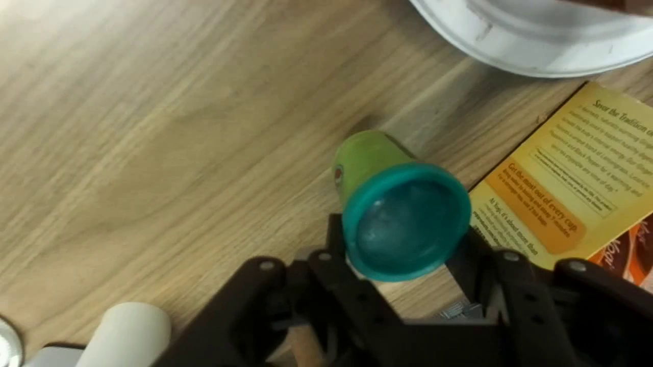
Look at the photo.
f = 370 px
the yellow tea box near <556, 189> depth estimate - 18.9 centimetres
viewer distance to the teal lid near <408, 225> - 14.9 centimetres
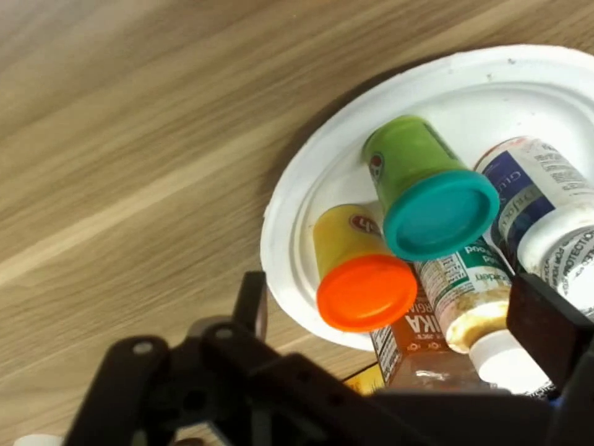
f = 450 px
the point at <334, 118> depth estimate - 20.0 centimetres
viewer distance to the crowded plate near <587, 99> - 20.8 centimetres
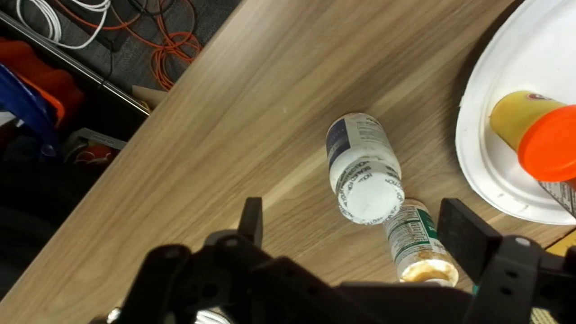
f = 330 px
the short white bottle near <366, 152> depth estimate - 20.2 centimetres
viewer distance to the green-labelled bottle near <418, 241> - 24.9 centimetres
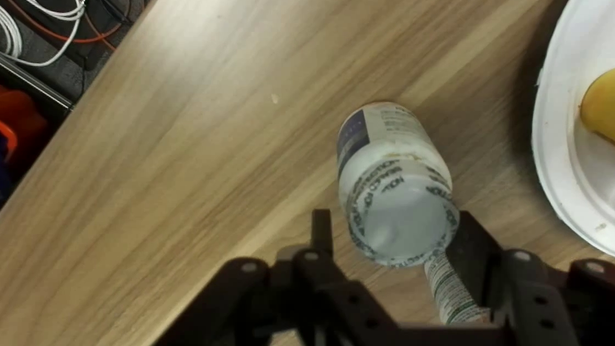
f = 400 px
the upright white bottle near <399, 143> depth estimate - 15.4 centimetres
viewer distance to the point at <583, 162> - 20.7 centimetres
